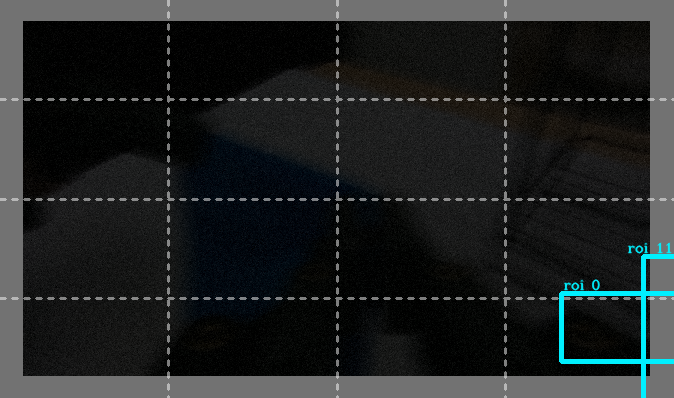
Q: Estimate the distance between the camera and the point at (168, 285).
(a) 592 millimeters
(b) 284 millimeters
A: (b)
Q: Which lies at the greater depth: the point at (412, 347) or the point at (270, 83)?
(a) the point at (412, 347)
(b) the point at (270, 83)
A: (b)
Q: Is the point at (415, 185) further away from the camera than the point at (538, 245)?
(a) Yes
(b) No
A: (a)
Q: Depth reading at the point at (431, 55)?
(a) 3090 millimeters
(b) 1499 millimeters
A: (b)
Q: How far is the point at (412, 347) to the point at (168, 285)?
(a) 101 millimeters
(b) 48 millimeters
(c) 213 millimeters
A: (c)
